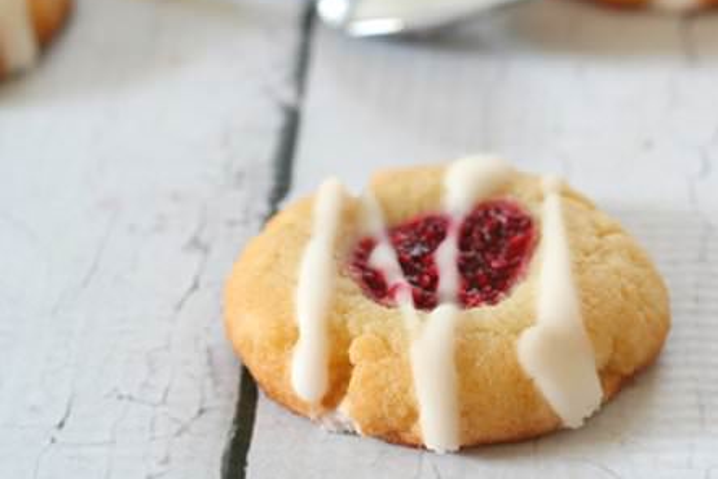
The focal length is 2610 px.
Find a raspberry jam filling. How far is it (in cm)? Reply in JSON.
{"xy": [476, 256], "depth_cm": 33.0}
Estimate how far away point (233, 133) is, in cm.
37.1
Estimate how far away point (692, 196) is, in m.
0.356
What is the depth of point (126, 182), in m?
0.361
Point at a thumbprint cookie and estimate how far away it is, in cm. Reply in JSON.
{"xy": [445, 305], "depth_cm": 31.9}
